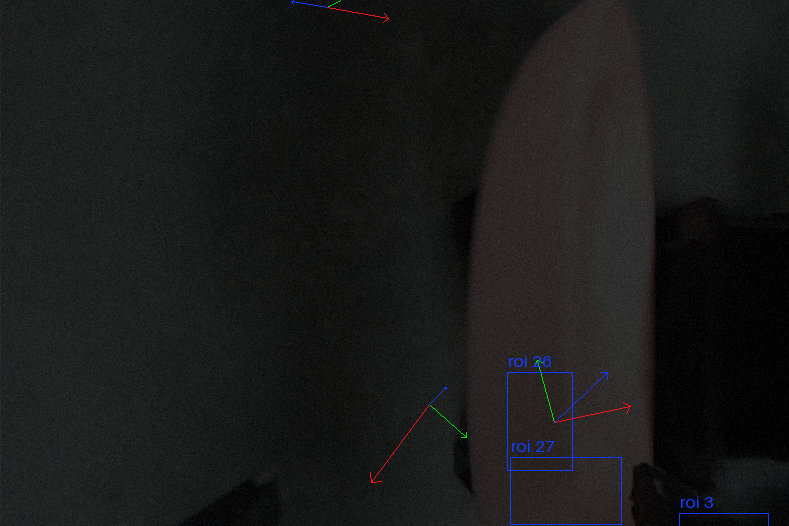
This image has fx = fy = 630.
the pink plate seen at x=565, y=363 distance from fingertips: 3.1 centimetres.
